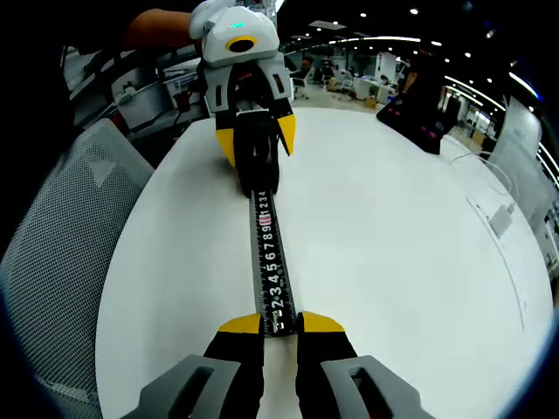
The camera sees pixel 187,227 at a depth of 19 centimetres.
Seen from the camera, of pixel 149,188 and pixel 365,322 the further one is pixel 149,188.
Of pixel 183,209 and pixel 380,250, the one nearer the lens is pixel 380,250.
Of pixel 210,72 and pixel 389,350, the one with the larger depth is pixel 210,72.
distance from the blade near 268,263 to pixel 149,188 is roughly 24 centimetres
